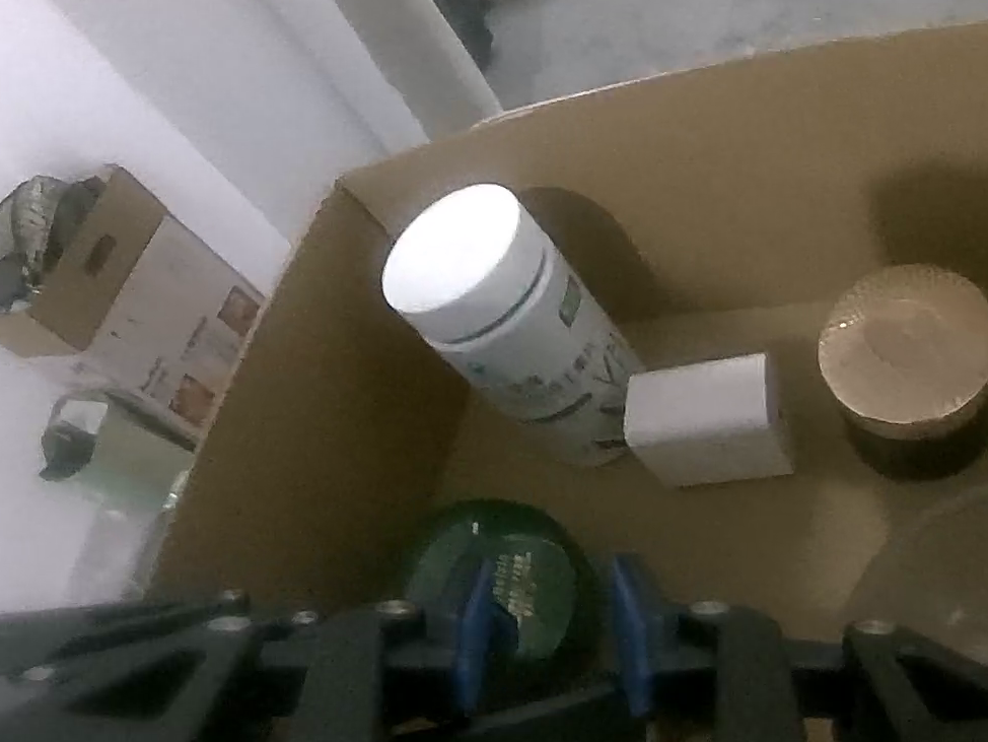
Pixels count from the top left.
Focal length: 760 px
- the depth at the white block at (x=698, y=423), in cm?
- The z-distance from the camera to the white block at (x=698, y=423) is 24.6 cm.
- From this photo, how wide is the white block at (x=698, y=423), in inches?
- The white block at (x=698, y=423) is approximately 2.1 in in width.
